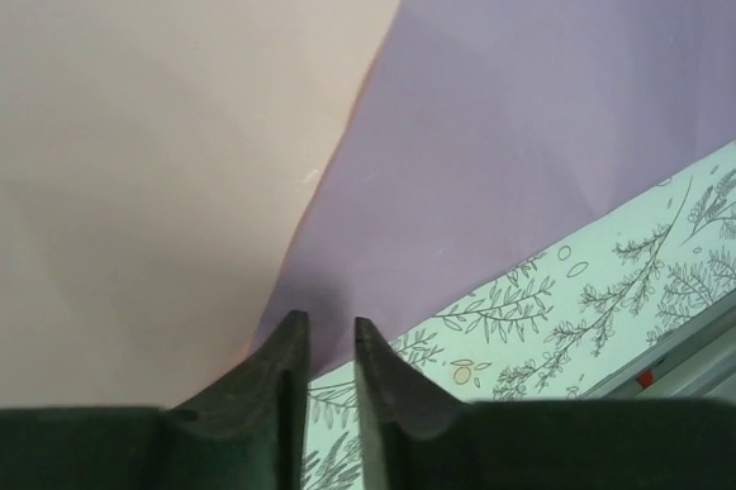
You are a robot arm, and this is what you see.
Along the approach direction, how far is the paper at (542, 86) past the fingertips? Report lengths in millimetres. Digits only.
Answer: 76
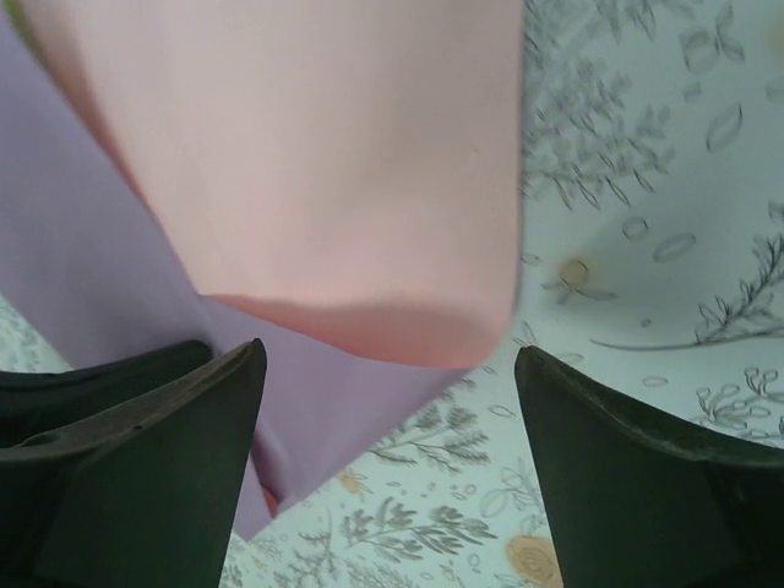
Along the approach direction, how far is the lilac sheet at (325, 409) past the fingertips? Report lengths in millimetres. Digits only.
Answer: 32
